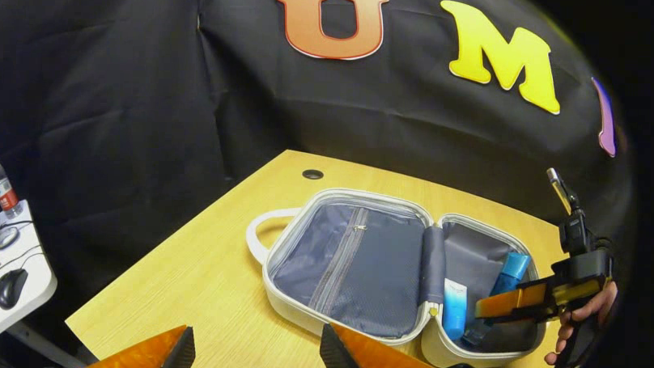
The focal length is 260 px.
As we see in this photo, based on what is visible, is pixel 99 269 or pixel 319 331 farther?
pixel 99 269

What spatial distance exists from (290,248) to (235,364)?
168 millimetres

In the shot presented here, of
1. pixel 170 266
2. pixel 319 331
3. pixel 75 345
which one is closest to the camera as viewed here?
pixel 319 331

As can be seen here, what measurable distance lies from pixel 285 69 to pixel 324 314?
673 mm

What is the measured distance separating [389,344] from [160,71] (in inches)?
32.95

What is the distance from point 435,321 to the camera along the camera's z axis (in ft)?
0.708

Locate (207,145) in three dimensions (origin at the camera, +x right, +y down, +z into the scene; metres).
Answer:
(-0.358, -0.144, 0.724)

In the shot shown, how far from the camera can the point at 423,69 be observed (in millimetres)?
555

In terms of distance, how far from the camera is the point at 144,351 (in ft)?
0.236

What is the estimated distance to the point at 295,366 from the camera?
201 mm

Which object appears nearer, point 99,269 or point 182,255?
point 182,255

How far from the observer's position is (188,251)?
0.330 metres

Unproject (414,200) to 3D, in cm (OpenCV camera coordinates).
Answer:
(20.6, 3.8, 57.9)

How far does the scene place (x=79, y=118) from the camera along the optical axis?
0.428 metres

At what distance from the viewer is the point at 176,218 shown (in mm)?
717

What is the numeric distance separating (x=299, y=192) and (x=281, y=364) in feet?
1.292

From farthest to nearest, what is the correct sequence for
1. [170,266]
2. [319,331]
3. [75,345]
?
[75,345], [170,266], [319,331]

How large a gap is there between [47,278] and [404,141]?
0.826 meters

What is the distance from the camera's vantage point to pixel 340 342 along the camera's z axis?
0.110 metres

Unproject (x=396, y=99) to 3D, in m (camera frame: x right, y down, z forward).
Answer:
(0.187, -0.246, 0.616)

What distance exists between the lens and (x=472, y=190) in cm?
65.4

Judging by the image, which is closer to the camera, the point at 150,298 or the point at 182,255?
the point at 150,298

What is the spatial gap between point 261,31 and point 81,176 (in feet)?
2.292
